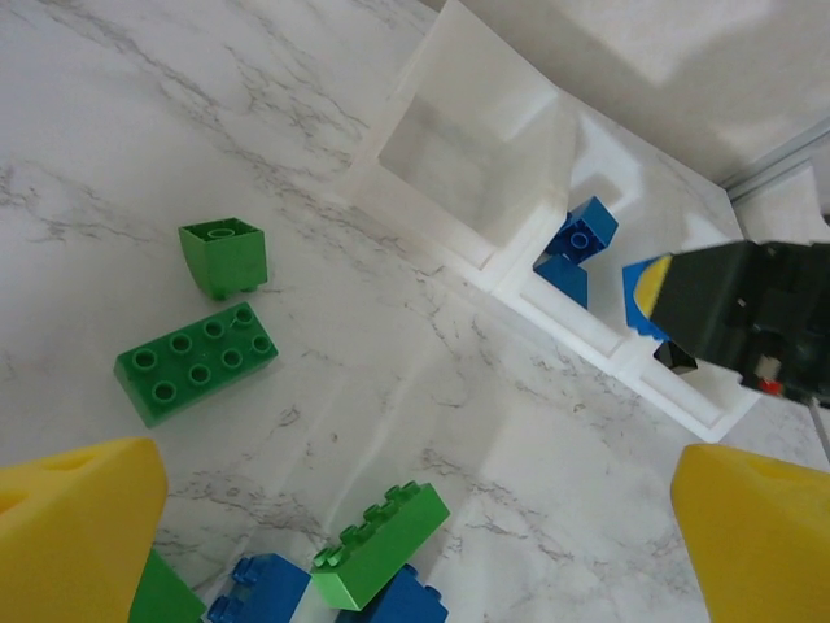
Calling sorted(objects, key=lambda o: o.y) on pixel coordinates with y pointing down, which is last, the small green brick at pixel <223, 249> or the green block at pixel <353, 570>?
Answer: the green block
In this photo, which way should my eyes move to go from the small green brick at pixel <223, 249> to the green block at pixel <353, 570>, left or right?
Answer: right
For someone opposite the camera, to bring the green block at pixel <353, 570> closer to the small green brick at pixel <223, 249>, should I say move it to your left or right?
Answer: right
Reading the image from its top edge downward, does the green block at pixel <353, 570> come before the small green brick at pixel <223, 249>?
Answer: no
